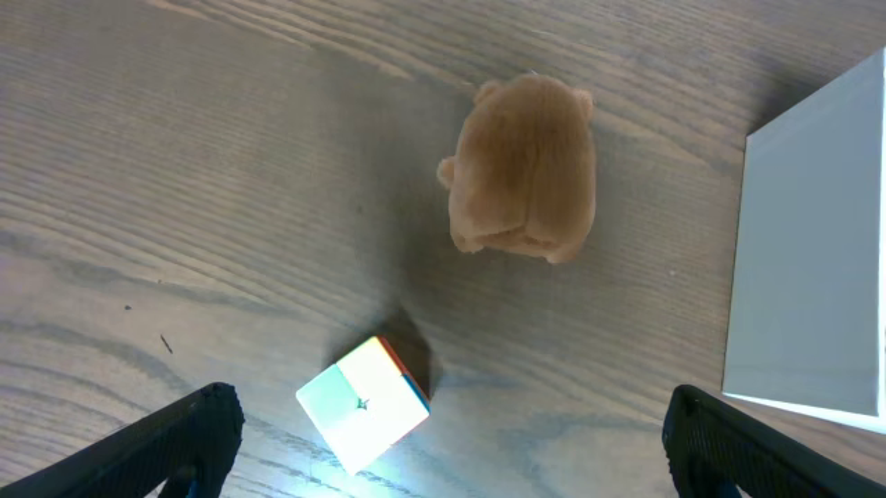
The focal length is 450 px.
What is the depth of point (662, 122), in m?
0.324
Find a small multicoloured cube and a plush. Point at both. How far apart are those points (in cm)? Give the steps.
Small multicoloured cube: at (364, 401), depth ≈ 22.5 cm
Plush: at (518, 177), depth ≈ 23.1 cm
Gap across the image ≈ 13.7 cm
Depth gap = 23.1 − 22.5 = 0.6 cm
Straight-line distance = √(gap across the image² + depth gap²) = √(13.7² + 0.6²) = 13.7 cm
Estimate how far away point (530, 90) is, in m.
0.242
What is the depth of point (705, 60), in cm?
33.8
